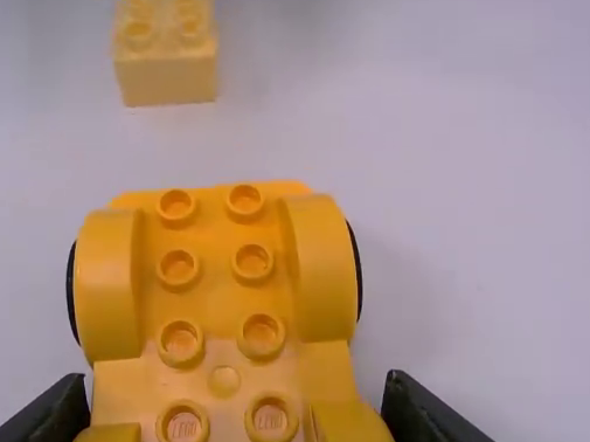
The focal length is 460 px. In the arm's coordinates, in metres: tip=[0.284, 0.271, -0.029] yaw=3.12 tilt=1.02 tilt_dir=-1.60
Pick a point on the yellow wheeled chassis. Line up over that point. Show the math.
Yellow wheeled chassis: at (217, 331)
Spot straight below the gripper: (238, 399)
Gap right in the image ≈ -0.004 m
Gap up in the image ≈ 0.009 m
Image right, in the arm's axes = (cos(yaw), sin(yaw)) = (cos(3.12), sin(3.12)) = (-1.000, 0.022)
Image up, in the arm's axes = (-sin(yaw), cos(yaw)) = (-0.022, -1.000)
Move = gap right * image right + gap up * image up = -0.004 * (-1.000, 0.022) + 0.009 * (-0.022, -1.000) = (0.004, -0.009) m
Target = tip + move = (0.284, 0.271) + (0.004, -0.009) = (0.288, 0.262) m
Distance to move = sqrt(0.004^2 + (-0.009)^2) = 0.010 m
Lined up to begin with (within 0.02 m)? 0.010 < 0.02, so yes
